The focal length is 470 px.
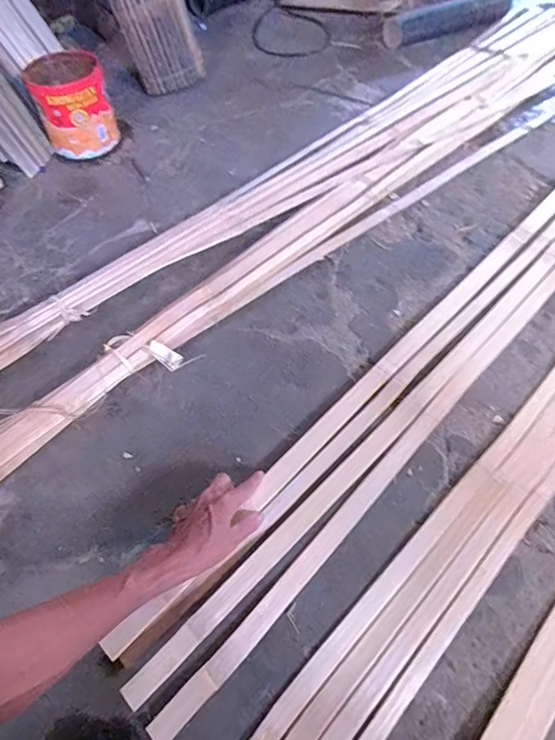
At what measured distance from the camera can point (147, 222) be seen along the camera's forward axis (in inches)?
35.82

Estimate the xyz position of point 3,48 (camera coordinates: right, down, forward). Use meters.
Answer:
(-0.656, -0.771, 1.106)

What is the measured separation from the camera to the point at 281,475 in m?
0.63

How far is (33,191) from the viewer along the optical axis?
1.00 meters

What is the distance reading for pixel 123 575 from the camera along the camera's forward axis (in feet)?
1.54

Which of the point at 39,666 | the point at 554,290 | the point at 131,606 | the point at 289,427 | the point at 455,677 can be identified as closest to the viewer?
the point at 39,666

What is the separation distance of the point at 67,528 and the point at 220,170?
0.75 metres

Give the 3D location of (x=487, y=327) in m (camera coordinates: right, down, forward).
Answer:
(0.334, -0.067, 0.763)

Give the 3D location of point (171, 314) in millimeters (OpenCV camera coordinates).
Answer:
(-170, -88, 747)

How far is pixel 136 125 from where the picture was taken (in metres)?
1.07

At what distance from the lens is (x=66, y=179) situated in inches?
40.29

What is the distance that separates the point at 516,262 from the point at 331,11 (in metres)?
1.02

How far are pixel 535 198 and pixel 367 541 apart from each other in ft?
2.47

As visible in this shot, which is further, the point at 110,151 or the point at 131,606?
the point at 110,151

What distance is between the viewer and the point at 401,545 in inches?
23.12

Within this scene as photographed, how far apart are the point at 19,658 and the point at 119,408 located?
0.35 metres

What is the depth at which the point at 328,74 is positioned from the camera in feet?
3.91

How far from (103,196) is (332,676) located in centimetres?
94.3

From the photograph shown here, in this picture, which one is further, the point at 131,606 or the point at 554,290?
the point at 554,290

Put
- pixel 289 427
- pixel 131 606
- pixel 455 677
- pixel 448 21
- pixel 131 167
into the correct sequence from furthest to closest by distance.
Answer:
pixel 448 21 > pixel 131 167 > pixel 289 427 > pixel 455 677 > pixel 131 606

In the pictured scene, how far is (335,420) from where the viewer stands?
672mm

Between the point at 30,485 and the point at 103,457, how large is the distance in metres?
0.10

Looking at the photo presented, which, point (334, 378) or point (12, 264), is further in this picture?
point (12, 264)
